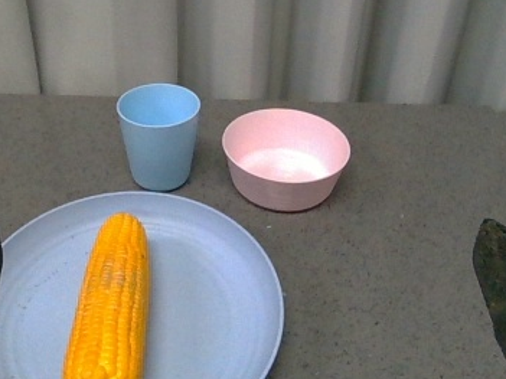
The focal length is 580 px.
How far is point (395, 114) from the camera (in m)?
0.685
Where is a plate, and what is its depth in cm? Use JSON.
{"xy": [215, 324], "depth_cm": 41.5}
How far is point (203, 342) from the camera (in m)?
0.403
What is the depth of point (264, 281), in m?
0.425
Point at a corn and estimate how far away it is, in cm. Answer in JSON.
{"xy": [103, 365], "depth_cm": 33.7}
